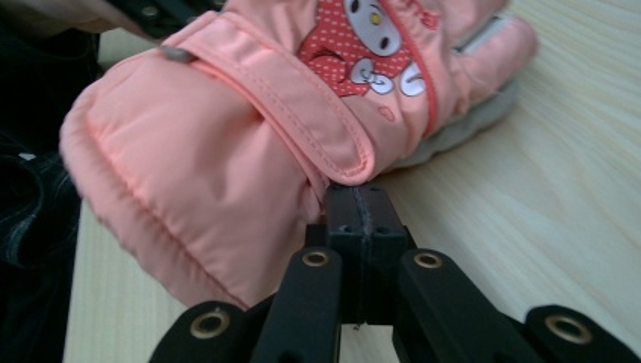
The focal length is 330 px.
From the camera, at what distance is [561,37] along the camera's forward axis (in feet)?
0.606

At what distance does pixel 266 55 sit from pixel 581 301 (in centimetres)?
13.8

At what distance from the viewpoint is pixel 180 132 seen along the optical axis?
86 millimetres

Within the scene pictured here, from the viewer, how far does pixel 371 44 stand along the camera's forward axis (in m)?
0.126

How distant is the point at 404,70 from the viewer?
0.420ft

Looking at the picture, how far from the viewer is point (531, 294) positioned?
4.80 inches

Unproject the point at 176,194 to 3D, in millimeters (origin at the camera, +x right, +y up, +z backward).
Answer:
(-37, -3, -83)

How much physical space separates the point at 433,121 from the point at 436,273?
0.222ft

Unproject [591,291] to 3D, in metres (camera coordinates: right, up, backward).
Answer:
(0.098, -0.040, -0.117)

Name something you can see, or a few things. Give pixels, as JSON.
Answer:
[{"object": "mitten", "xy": [227, 152]}]

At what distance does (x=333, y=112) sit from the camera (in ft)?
0.310

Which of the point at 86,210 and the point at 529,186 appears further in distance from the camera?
the point at 86,210

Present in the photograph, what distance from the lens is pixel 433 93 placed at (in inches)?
5.01

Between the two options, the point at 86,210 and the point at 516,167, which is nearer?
the point at 516,167

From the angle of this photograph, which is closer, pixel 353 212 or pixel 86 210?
pixel 353 212

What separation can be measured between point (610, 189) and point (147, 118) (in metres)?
0.173

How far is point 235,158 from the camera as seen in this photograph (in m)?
0.091

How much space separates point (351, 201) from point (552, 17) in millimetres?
196
